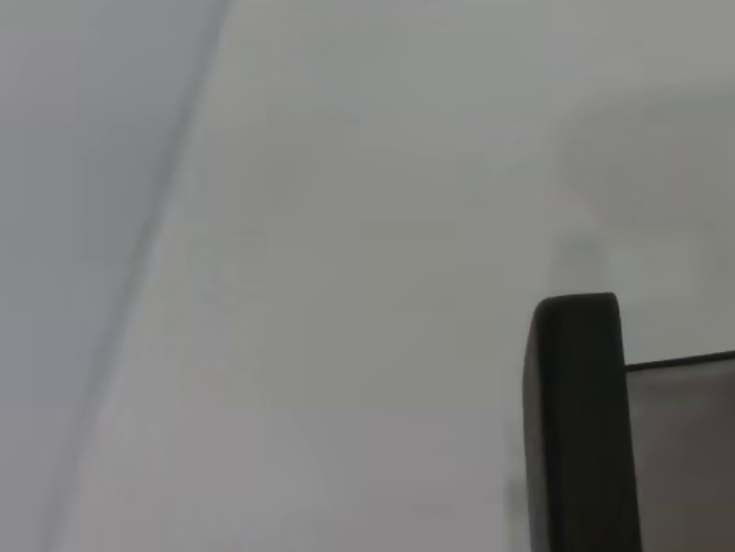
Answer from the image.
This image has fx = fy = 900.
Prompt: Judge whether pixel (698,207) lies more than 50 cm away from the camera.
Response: No.

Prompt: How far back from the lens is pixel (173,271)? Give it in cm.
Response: 43.7 cm.

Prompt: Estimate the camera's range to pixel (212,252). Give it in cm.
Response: 43.0 cm.

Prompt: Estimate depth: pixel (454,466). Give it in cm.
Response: 33.7 cm.

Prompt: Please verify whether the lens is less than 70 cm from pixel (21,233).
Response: Yes.

